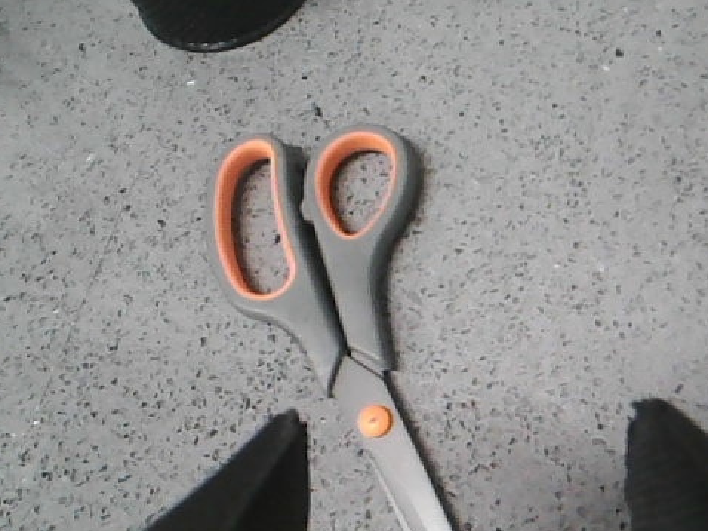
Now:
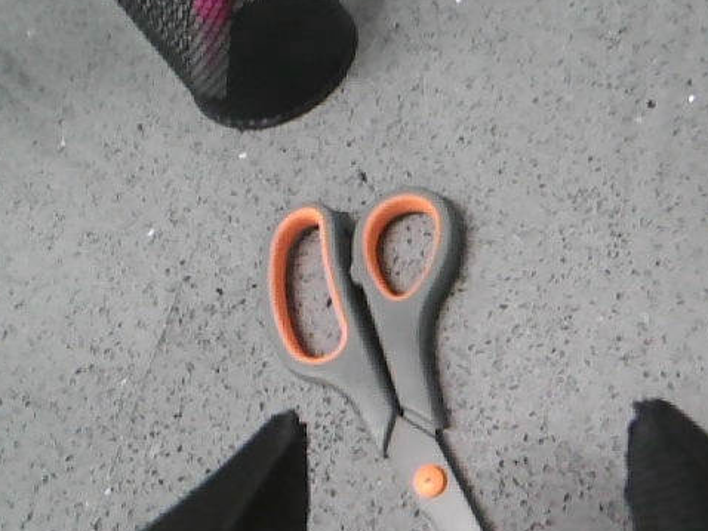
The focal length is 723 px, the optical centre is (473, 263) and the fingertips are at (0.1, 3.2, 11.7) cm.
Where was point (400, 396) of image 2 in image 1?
[348, 336]
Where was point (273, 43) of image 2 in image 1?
out of view
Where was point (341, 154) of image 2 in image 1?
[296, 87]
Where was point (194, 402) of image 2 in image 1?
[131, 335]
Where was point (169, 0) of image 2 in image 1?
out of view
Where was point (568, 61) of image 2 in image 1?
[536, 4]
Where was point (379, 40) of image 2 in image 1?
out of view
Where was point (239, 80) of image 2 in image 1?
[190, 3]
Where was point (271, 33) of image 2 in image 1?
out of view
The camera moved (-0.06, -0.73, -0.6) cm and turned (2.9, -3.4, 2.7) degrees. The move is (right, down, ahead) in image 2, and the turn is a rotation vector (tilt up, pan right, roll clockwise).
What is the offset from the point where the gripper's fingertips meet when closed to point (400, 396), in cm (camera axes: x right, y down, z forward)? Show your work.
Same point in image 1: (348, 336)
Lens distortion: small
Corrected for the turn = (348, 336) rotated by (-2.9, 3.4, -2.7) degrees = (396, 377)
Shift in y = 377 - 396 = -19 px
Pixels from centre = 377 - 263 = 114 px
Depth = (focal length * move down - pixels from centre * move ahead) / shift = (723 * (-0.73) - 114 * (-0.6)) / (-19) = (-527.79 - (-68.4)) / (-19) = -459.39 / (-19) = 24.2 cm
Right of the camera = (x - centre x) * depth / focal length = (400 - 473) * 24.2 / 723 = -2.4 cm
Down from the camera = (y - centre y) * depth / focal length = (396 - 263) * 24.2 / 723 = 4.5 cm
From the fingertips = (right, down, depth) - fingertips = (-2.4, 4.5, 24.2) - (0.1, 3.2, 11.7) = (-2.5, 1.3, 12.5) cm
Between the fingers? no
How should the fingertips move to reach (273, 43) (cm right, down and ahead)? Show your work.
Same point in image 1: out of view, so can't triangulate
Depth by eye: about 31.1 cm
Right of the camera = (x - centre x) * depth / focal length = (273 - 473) * 31.1 / 723 = -8.6 cm
Down from the camera = (y - centre y) * depth / focal length = (43 - 263) * 31.1 / 723 = -9.5 cm
From the fingertips = (right, down, depth) - fingertips = (-8.6, -9.5, 31.1) - (0.1, 3.2, 11.7) = (-8.7, -12.7, 19.4) cm
Between the fingers? no
